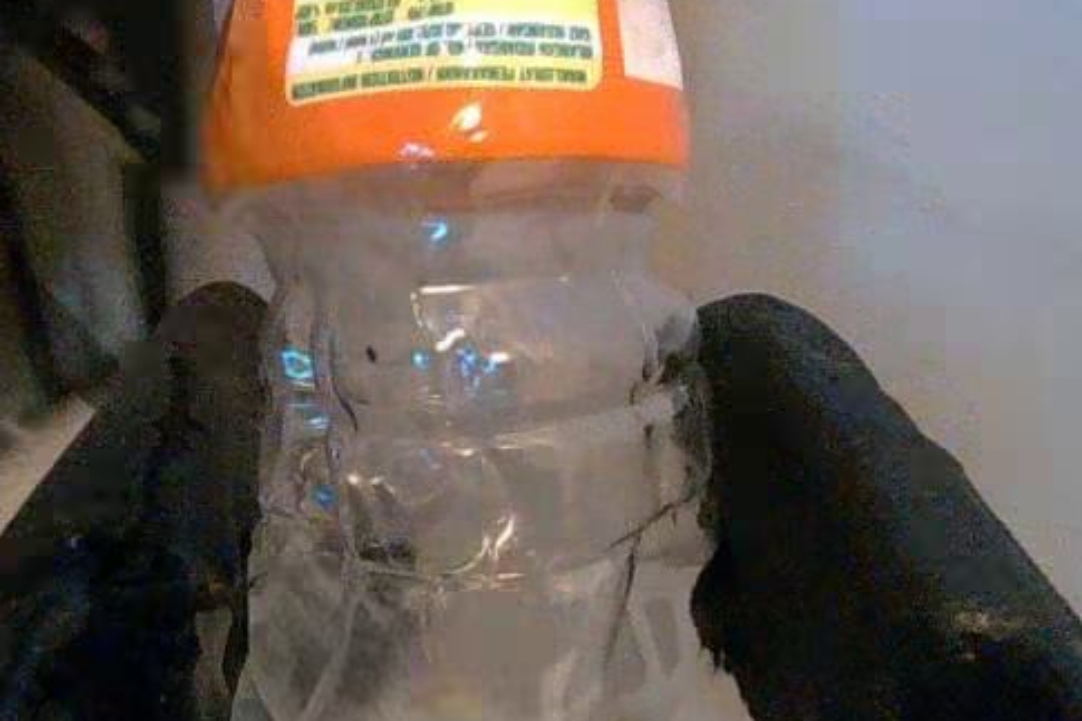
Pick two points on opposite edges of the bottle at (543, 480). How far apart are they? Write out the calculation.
Physical size ≈ 4.0 cm
Edge pixels: (261, 485), (703, 478)
Size in the image = sqrt((703 - 261)^2 + (485 - 478)^2) = 442 px
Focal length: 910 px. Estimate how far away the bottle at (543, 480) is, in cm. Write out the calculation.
Distance = focal length * physical size / size in the image = 910 * 4.0 / 442 = 8.2 cm
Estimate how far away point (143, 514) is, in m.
0.065
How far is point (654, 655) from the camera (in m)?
0.080
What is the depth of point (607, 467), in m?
0.078
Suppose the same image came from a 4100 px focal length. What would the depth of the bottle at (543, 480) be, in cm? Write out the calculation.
Distance = focal length * physical size / size in the image = 4100 * 4.0 / 442 = 37.1 cm
